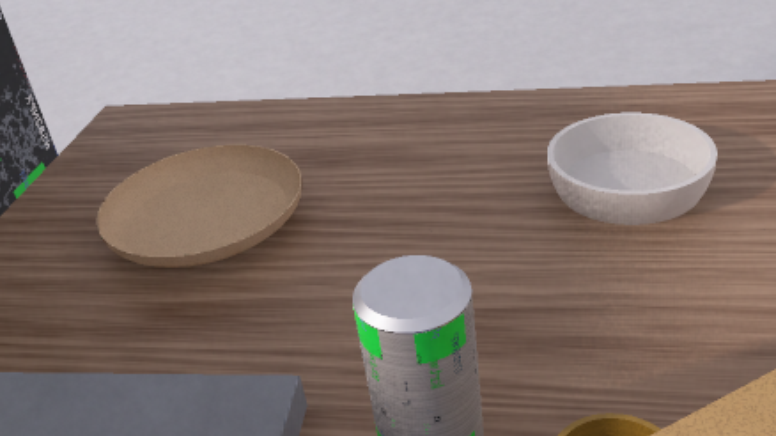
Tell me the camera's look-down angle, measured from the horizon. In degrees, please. Approximately 33°.
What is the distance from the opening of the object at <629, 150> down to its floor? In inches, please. Approximately 1 inch.
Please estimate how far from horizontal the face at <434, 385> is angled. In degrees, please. Approximately 90°.
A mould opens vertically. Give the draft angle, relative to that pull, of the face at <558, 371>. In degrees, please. Approximately 90°.
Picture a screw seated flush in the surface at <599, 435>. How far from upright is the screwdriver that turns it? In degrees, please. Approximately 87°.
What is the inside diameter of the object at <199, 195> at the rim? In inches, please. Approximately 6 inches.
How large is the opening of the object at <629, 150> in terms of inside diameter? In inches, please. Approximately 4 inches.
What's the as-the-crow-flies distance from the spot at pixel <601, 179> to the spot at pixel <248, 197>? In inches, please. Approximately 11 inches.
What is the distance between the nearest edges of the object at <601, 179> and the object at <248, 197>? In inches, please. Approximately 8 inches.
